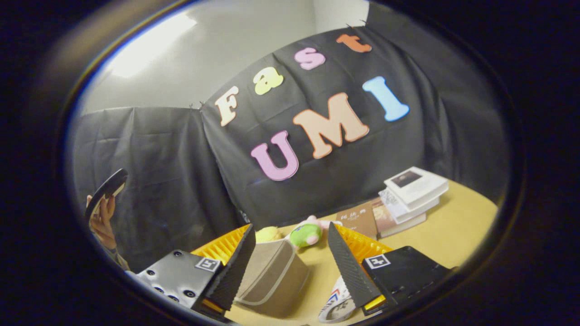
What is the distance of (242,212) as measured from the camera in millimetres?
1110

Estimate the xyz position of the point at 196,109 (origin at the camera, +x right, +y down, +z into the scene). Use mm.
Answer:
(-1017, -712, 1204)

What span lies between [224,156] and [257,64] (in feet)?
3.30

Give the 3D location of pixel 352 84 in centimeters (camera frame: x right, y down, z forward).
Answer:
(37.4, -61.2, 74.3)

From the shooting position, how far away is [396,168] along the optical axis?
0.71 meters

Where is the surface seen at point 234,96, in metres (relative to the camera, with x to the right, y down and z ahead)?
(-0.528, -0.739, 1.108)

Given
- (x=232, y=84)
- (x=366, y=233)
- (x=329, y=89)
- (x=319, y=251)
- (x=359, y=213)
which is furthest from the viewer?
(x=232, y=84)

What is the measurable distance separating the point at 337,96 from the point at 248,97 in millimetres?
715

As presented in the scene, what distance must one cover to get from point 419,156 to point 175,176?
1.53 metres

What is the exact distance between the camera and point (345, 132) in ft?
2.68

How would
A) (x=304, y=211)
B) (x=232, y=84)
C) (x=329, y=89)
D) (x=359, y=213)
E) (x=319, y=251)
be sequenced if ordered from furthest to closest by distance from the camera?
(x=232, y=84)
(x=304, y=211)
(x=329, y=89)
(x=359, y=213)
(x=319, y=251)

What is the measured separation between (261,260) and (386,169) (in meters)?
0.81

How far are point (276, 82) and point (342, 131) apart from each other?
0.66 meters

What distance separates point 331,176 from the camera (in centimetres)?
89.0

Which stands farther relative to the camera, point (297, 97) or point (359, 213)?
point (297, 97)

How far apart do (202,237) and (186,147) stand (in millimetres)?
770

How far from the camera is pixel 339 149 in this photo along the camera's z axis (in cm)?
85.0

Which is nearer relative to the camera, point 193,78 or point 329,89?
point 329,89

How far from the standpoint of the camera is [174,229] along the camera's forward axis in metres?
0.57

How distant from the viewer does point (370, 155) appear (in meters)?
0.78

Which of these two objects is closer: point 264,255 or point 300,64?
point 264,255

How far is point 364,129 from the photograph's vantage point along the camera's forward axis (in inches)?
30.26

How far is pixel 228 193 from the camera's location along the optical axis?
3.608 ft
